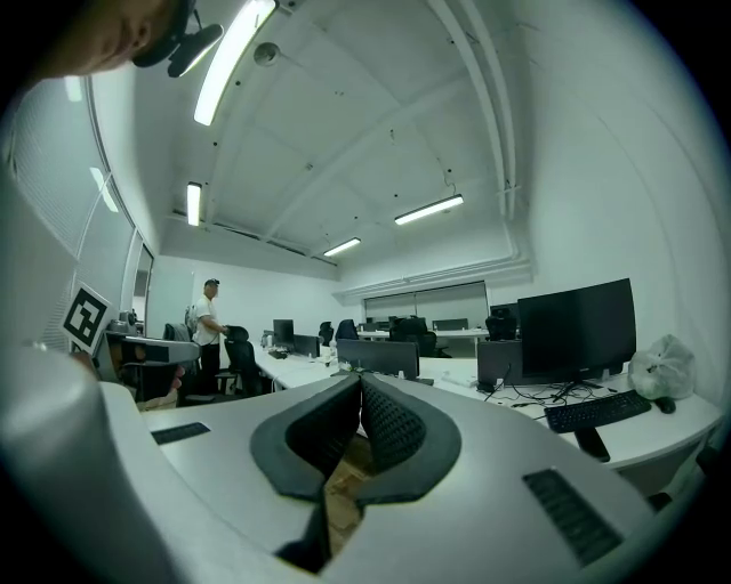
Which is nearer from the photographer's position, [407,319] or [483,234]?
[407,319]

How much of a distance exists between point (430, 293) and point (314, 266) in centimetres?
354.8

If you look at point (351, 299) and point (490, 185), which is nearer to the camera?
point (490, 185)

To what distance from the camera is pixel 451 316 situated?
3.76 meters

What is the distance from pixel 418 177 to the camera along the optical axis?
255.2 cm

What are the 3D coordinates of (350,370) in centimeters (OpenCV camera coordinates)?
(-11.6, 63.3, 125.7)

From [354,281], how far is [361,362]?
14.087 ft

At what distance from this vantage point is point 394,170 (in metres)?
2.43

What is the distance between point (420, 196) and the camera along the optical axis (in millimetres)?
3040

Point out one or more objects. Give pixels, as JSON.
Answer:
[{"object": "person", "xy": [208, 326]}]

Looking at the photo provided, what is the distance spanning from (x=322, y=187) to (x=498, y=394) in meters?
3.40

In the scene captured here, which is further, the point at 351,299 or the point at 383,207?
the point at 351,299

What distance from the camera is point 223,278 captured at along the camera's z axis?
328.2 centimetres

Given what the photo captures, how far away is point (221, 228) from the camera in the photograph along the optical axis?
3.21 metres

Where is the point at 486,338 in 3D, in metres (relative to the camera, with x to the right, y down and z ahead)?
(2.217, 0.916, 2.726)

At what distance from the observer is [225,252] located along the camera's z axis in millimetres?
3388

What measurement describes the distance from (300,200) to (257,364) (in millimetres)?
2708

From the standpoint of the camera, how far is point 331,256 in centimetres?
577.7
